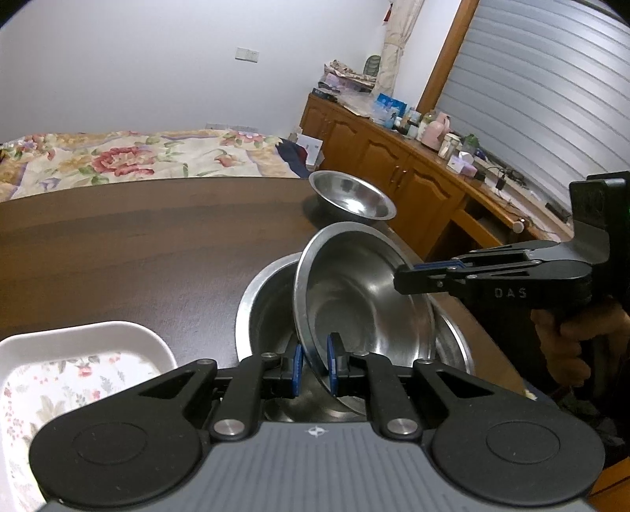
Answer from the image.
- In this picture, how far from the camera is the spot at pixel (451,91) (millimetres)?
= 1504
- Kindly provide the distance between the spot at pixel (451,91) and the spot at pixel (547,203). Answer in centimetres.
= 96.3
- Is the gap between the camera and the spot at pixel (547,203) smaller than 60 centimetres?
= no
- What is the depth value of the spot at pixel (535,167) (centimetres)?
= 119.7
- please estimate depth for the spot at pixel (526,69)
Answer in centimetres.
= 104.5
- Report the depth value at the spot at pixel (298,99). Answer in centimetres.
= 198.0
